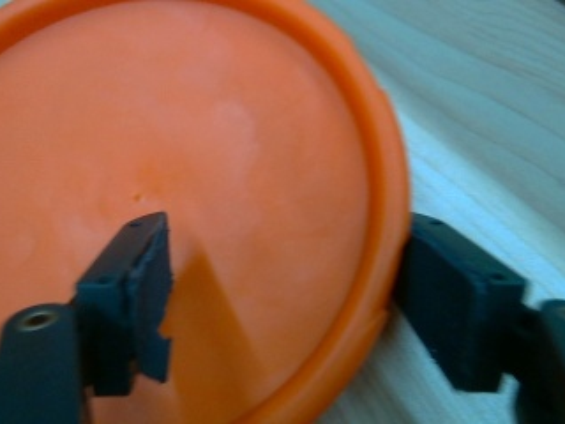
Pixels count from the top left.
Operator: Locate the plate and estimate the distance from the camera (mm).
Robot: (x=140, y=133), 111 millimeters
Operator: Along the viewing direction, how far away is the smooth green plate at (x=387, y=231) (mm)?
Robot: not visible
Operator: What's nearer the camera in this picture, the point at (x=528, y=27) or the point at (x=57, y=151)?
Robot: the point at (x=57, y=151)
